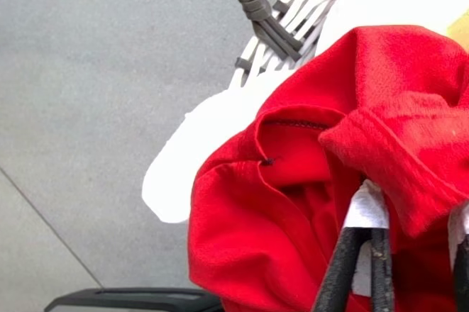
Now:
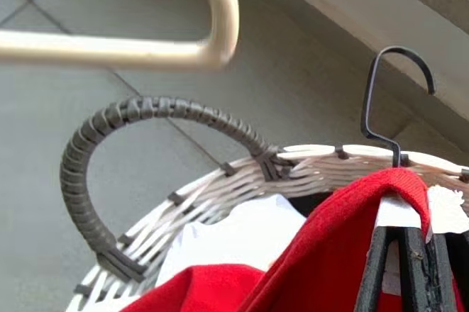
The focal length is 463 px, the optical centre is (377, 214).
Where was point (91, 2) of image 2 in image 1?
out of view
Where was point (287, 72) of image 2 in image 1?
out of view
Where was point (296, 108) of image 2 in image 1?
out of view
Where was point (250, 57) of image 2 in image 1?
out of view
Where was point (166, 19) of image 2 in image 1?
out of view
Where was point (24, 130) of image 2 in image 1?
out of view
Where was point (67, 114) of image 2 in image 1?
out of view
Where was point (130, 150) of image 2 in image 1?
out of view
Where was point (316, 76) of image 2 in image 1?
out of view
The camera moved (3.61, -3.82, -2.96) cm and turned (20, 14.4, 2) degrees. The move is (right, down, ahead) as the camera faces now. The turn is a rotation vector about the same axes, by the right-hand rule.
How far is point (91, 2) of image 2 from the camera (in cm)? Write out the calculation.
Same point in image 1: out of view, so can't triangulate
Depth: about 77.5 cm
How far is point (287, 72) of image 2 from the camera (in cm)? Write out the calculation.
Same point in image 1: out of view, so can't triangulate
Depth: about 71.7 cm
